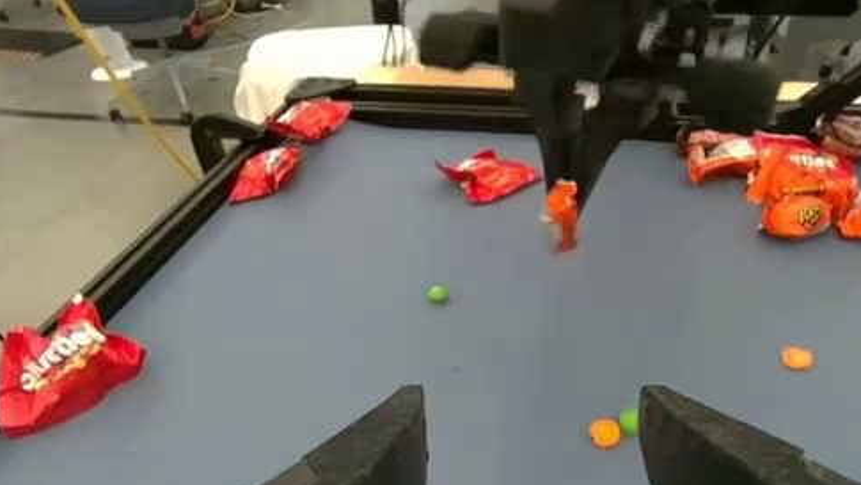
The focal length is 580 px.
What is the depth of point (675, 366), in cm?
34.6
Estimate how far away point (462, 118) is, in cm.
59.3
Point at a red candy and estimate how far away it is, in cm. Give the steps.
Location: (61, 370)
Edges: (44, 337), (83, 411)
Span in pixels = sqrt((83 - 44)^2 + (411 - 337)^2) = 84 px
Real span: about 4.8 cm
Depth = focal length * real span / span in pixels = 580 * 4.8 / 84 = 33.1 cm
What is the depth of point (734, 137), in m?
0.524
